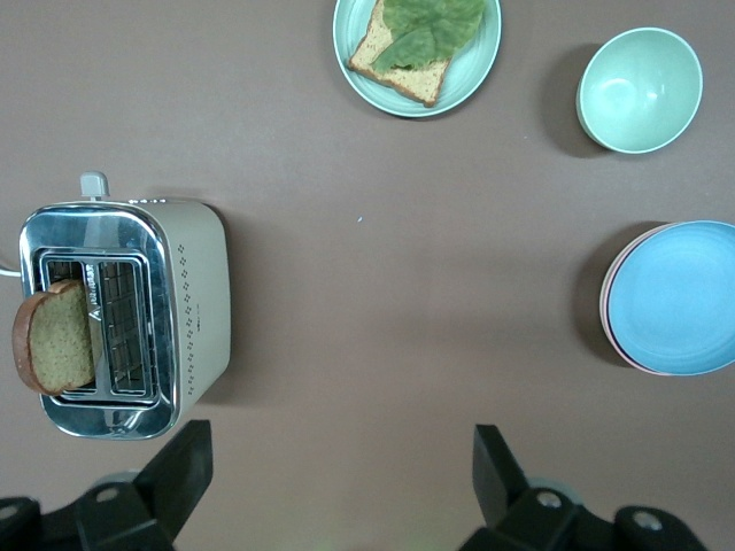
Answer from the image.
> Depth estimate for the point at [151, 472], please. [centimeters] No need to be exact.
12
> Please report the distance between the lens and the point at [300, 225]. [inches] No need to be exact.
23
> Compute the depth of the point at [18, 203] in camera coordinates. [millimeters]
602
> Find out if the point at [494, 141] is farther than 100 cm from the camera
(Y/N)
N
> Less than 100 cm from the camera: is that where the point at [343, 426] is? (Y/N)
Y
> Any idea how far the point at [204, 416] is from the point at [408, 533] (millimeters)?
353
